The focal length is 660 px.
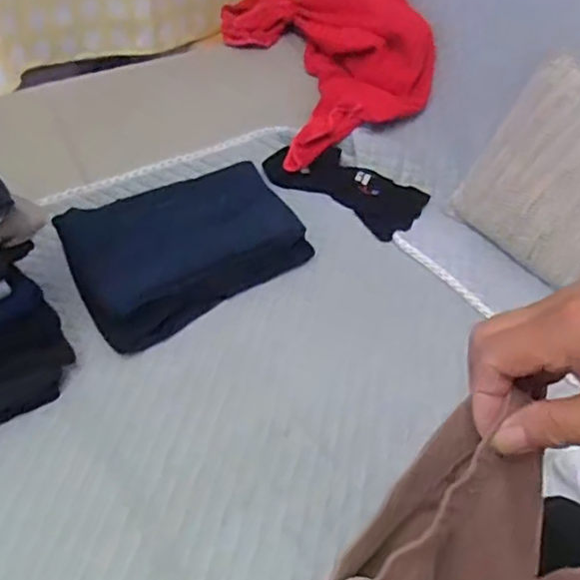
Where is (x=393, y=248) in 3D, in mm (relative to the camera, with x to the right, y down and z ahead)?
(178, -72, 1132)

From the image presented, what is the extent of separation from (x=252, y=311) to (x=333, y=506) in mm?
356

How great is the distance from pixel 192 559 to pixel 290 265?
0.502 metres

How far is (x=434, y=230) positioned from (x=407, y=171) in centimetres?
15.8

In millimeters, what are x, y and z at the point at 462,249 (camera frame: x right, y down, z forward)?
(295, -70, 1129)

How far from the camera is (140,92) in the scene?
4.326 feet

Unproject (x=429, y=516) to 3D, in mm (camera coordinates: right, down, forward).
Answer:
(73, 118, 340)

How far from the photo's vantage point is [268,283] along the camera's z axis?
104.9 cm

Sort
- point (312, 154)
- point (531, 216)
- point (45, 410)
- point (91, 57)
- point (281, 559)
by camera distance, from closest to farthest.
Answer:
point (281, 559) → point (45, 410) → point (531, 216) → point (312, 154) → point (91, 57)

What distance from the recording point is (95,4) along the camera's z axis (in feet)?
4.967

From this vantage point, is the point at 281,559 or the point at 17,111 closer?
the point at 281,559

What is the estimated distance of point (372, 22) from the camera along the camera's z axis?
1321mm

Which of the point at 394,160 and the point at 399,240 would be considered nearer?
the point at 399,240

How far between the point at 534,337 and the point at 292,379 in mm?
666

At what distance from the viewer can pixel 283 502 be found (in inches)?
29.58

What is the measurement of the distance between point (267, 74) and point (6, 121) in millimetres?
527

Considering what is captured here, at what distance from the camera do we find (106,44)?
158.6 centimetres

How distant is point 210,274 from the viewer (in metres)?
1.038

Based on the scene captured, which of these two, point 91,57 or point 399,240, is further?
point 91,57

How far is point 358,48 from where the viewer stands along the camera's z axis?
1.347 meters

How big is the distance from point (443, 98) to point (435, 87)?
0.027 m

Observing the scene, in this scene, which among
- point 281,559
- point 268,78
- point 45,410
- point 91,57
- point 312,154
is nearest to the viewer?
point 281,559

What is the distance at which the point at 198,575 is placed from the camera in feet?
2.258
